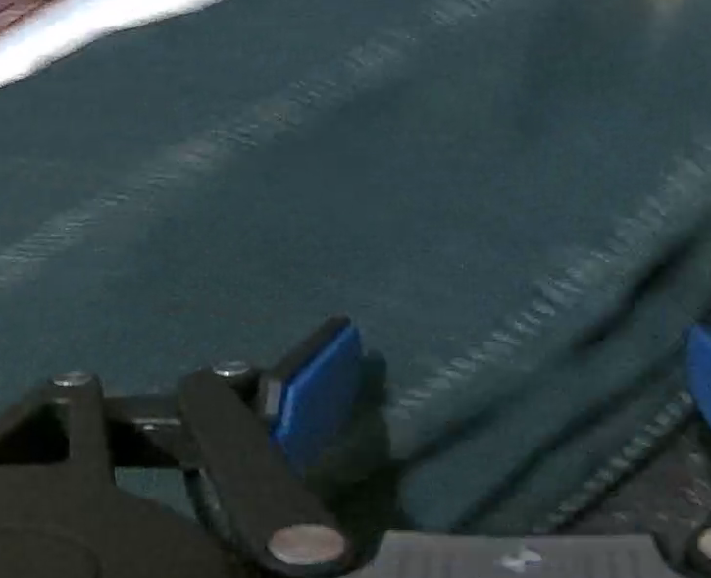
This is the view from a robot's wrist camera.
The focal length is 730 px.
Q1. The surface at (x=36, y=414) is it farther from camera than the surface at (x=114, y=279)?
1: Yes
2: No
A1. 2

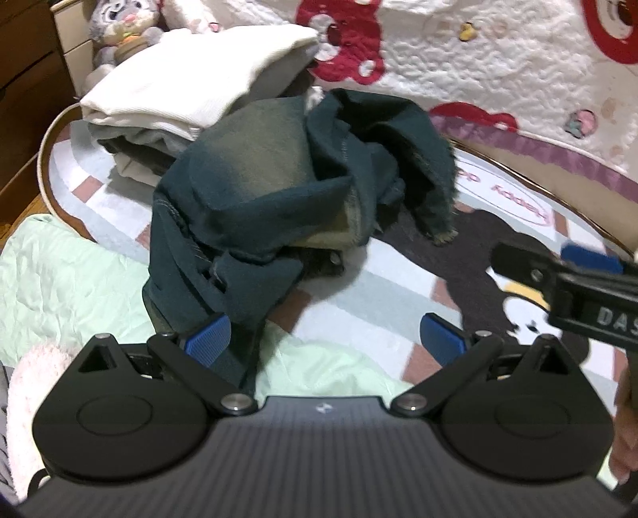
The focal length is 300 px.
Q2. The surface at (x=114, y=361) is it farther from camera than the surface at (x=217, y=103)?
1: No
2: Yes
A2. 1

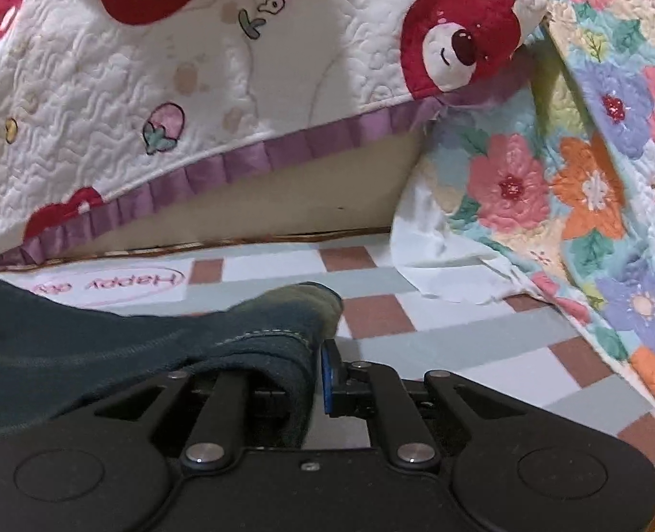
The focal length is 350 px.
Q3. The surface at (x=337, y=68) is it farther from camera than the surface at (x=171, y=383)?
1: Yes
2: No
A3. 1

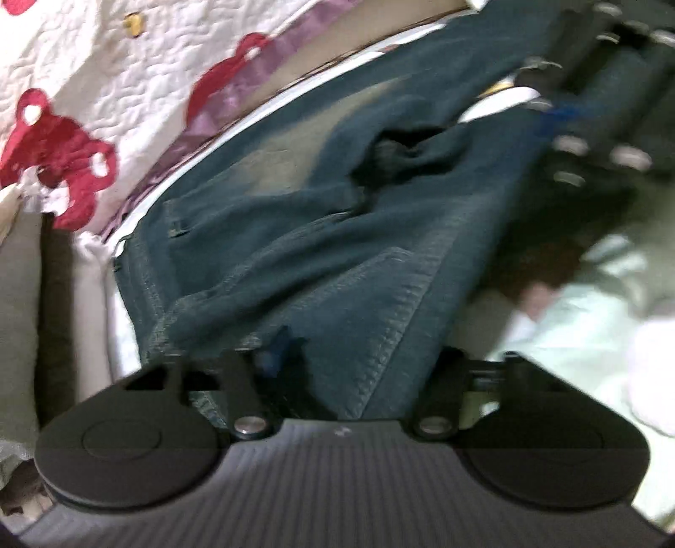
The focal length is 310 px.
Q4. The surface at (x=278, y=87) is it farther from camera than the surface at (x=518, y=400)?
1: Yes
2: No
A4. 1

